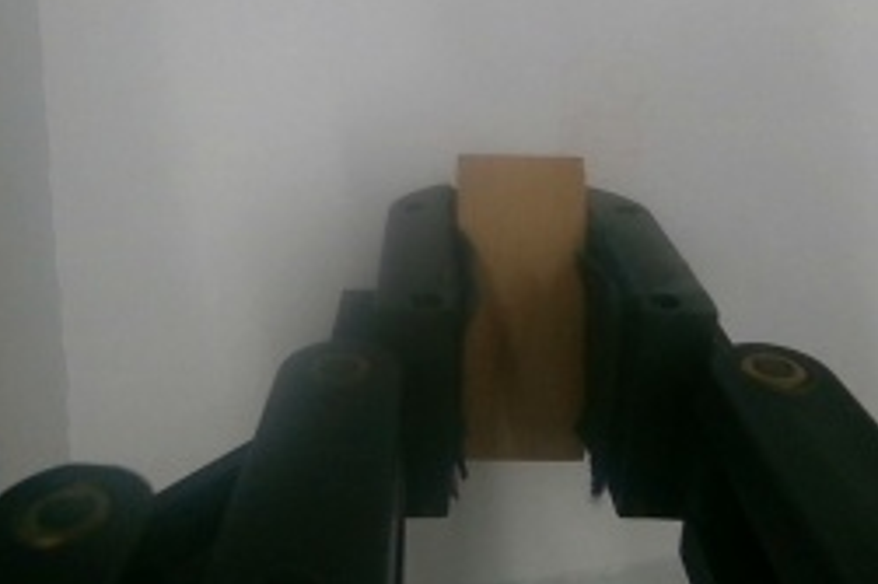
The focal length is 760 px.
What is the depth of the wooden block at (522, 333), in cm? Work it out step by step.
Physical size ≈ 3.6 cm
Endpoints: (522, 159), (522, 459)
Apparent size = 459 - 159 = 300 px
Distance = focal length * physical size / apparent size = 760 * 3.6 / 300 = 9.1 cm
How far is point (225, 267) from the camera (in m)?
0.113
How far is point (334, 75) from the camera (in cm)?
11.7
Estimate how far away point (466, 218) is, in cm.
9.1
